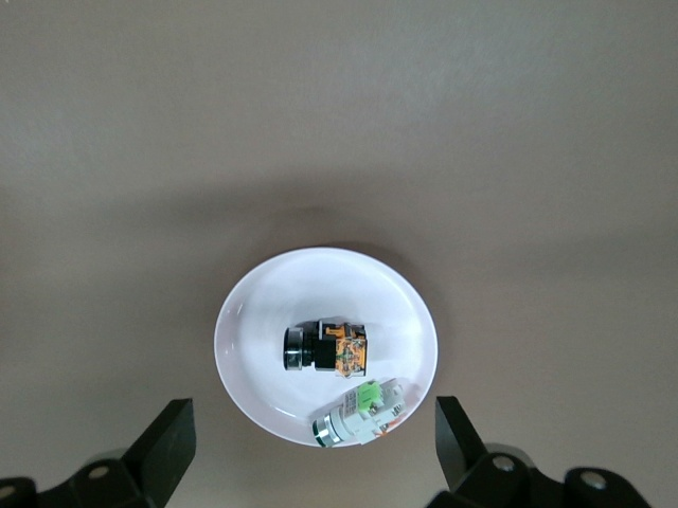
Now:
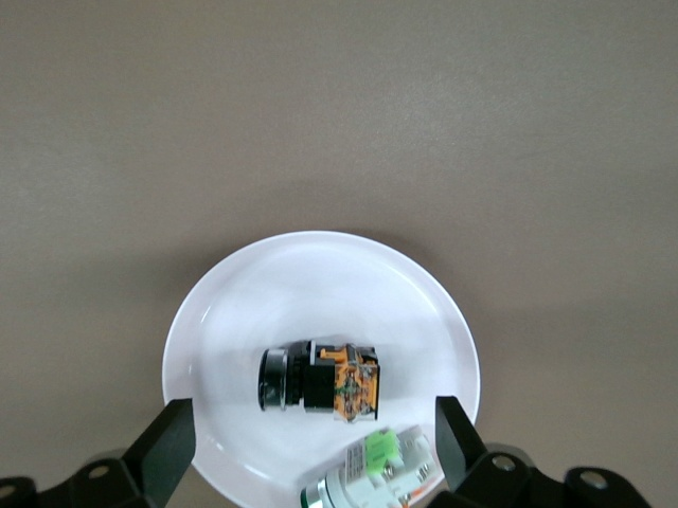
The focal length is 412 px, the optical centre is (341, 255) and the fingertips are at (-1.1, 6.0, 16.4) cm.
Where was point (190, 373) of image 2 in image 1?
[232, 344]
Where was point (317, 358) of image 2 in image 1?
[324, 334]
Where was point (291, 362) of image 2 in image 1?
[306, 337]
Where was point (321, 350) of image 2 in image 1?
[326, 328]
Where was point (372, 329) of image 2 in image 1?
[362, 312]
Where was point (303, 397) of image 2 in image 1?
[314, 361]
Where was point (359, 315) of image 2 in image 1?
[353, 302]
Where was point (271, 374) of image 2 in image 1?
[292, 345]
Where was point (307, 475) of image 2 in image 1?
[317, 412]
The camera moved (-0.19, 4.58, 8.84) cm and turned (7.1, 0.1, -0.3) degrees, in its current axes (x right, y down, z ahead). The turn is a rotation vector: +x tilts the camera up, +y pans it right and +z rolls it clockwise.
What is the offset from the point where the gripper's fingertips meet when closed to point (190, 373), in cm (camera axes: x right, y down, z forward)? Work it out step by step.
In image 1: (232, 344)
Lens distortion: small
Without the rotation = (232, 344) rotated by (-7.1, -0.1, 0.3) degrees = (227, 399)
Shift in x = 227 - 190 = 37 px
Pixels from centre = 227 - 341 = -114 px
Depth = (focal length * move right - pixels from centre * move ahead) / shift = (412 * (-0.19) - (-114) * 8.84) / 37 = (-78.28 - (-1007.76)) / 37 = 929.48 / 37 = 25.1 cm
Right of the camera = (x - centre x) * depth / focal length = (190 - 341) * 25.1 / 412 = -9.2 cm
Down from the camera = (y - centre y) * depth / focal length = (373 - 255) * 25.1 / 412 = 7.2 cm
Offset = (right, down, depth) - fingertips = (-9.2, 7.2, 25.1) - (-1.1, 6.0, 16.4) = (-8.1, 1.2, 8.7) cm
Between the fingers? no
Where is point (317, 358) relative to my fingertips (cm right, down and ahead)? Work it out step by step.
In image 1: (324, 334)
Lens distortion: small
Without the rotation = (324, 334) rotated by (-7.1, -0.1, 0.3) degrees = (322, 388)
Shift in y = 388 - 358 = 30 px
Pixels from centre = 388 - 255 = 133 px
Depth = (focal length * move down - pixels from centre * move ahead) / shift = (412 * 4.58 - 133 * 8.84) / 30 = (1886.96 - 1175.72) / 30 = 711.24 / 30 = 23.7 cm
Right of the camera = (x - centre x) * depth / focal length = (317 - 341) * 23.7 / 412 = -1.4 cm
Down from the camera = (y - centre y) * depth / focal length = (358 - 255) * 23.7 / 412 = 5.9 cm
Offset = (right, down, depth) - fingertips = (-1.4, 5.9, 23.7) - (-1.1, 6.0, 16.4) = (-0.3, -0.1, 7.3) cm
Between the fingers? no
